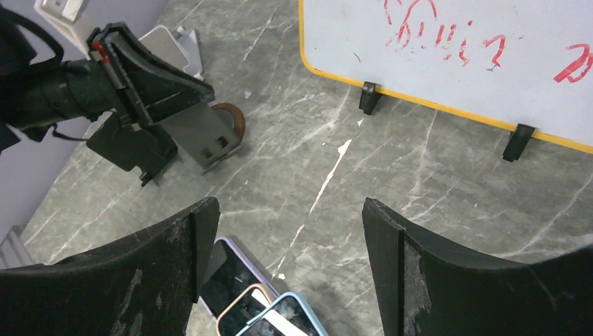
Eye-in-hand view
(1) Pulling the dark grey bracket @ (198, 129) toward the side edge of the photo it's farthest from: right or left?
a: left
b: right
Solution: b: right
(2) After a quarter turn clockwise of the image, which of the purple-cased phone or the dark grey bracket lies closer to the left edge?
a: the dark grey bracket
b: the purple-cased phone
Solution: b: the purple-cased phone
